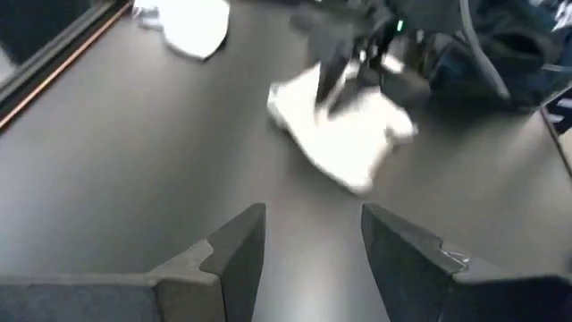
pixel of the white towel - column 344, row 125
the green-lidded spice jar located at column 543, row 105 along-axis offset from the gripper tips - not visible
